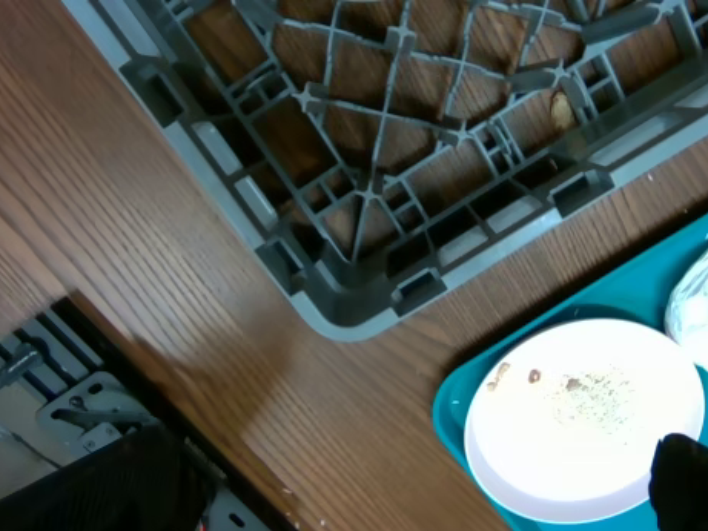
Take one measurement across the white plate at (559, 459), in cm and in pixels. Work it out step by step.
Actual span ~ 18.5 cm
Edges: (507, 509), (655, 330)
Span in pixels = sqrt((655 - 507)**2 + (509 - 330)**2) = 232 px
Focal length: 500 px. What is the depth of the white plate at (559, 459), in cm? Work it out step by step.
Depth = focal length * actual span / span in pixels = 500 * 18.5 / 232 = 39.9 cm
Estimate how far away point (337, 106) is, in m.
0.307
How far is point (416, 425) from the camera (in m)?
0.400
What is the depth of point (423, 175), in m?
0.324
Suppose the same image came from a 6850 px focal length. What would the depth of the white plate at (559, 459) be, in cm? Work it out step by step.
Depth = focal length * actual span / span in pixels = 6850 * 18.5 / 232 = 546.2 cm
